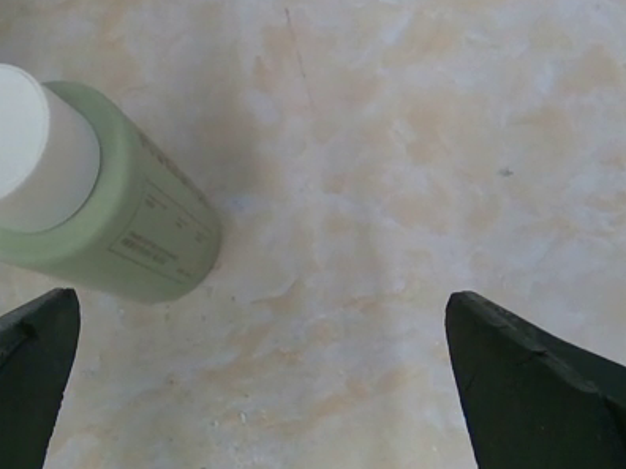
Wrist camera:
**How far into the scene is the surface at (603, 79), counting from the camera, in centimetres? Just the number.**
32.4

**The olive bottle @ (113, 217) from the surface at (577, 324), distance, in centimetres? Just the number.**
21.9

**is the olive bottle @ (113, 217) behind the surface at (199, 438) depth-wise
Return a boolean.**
False

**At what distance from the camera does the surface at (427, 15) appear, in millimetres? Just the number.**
342

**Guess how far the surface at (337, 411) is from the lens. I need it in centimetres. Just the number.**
30.2

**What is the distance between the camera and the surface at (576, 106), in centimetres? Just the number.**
32.3

